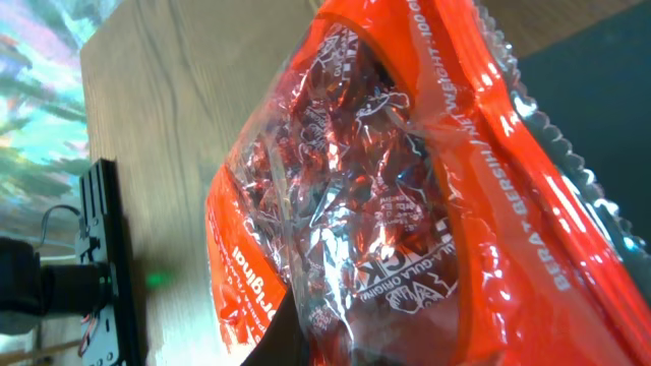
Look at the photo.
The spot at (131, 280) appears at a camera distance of 44 cm.
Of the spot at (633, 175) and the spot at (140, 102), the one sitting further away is the spot at (140, 102).
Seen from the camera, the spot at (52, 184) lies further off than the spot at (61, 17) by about 49 cm.
